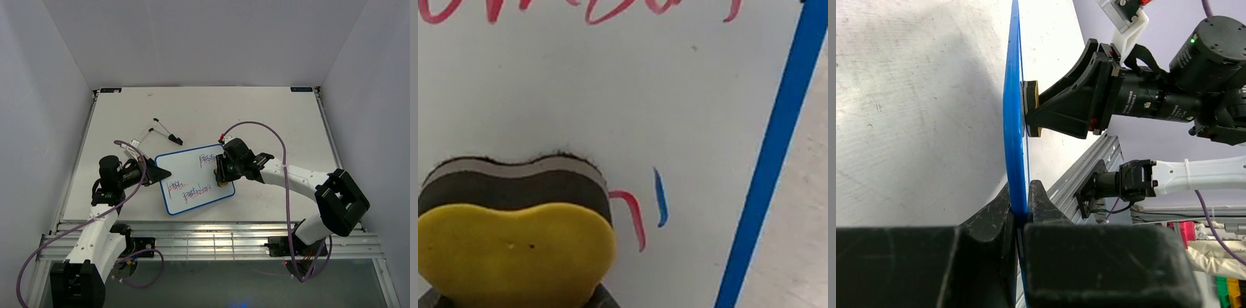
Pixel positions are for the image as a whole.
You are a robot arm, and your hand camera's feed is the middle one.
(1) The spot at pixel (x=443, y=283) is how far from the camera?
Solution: About 12.2 cm.
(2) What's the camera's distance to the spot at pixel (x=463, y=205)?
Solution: About 11.5 cm.
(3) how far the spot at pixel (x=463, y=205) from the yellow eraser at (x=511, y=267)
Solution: About 1.6 cm.
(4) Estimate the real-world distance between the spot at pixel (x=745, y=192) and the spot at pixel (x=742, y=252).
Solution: About 2.0 cm.
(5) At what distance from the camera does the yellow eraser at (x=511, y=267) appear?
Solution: About 11.9 cm.
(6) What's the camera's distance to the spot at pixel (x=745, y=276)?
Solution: About 18.9 cm.
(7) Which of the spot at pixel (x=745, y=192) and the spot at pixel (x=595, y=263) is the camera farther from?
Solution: The spot at pixel (x=745, y=192).
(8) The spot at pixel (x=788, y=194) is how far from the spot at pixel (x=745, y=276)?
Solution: About 2.8 cm.
